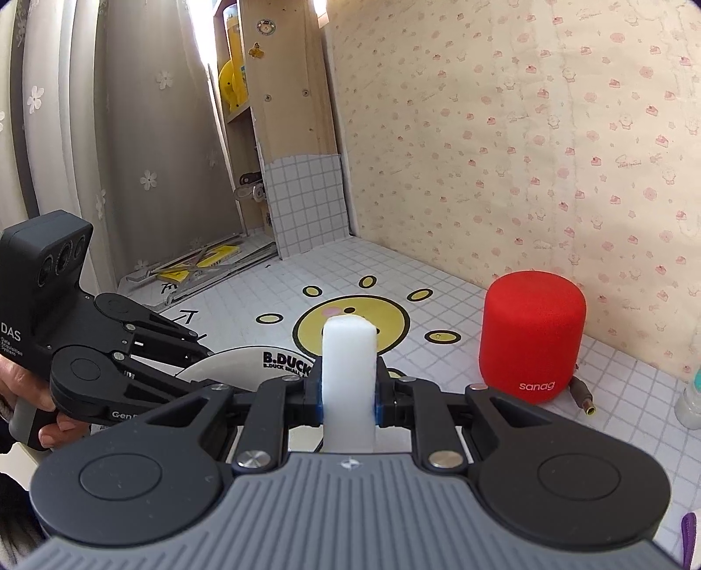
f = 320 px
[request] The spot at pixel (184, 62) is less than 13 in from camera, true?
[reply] no
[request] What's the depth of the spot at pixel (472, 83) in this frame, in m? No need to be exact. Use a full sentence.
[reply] From the lens, the spot at pixel (472, 83) is about 0.26 m away.
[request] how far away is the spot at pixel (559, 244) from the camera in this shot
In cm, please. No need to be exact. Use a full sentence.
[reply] The z-distance from the camera to the spot at pixel (559, 244) is 26 cm.
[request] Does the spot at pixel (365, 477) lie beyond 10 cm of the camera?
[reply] no
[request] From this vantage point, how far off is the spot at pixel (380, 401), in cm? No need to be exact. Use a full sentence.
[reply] The spot at pixel (380, 401) appears at a camera distance of 9 cm.
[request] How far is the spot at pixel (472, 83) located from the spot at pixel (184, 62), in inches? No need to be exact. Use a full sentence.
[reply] The spot at pixel (472, 83) and the spot at pixel (184, 62) are 21 in apart.
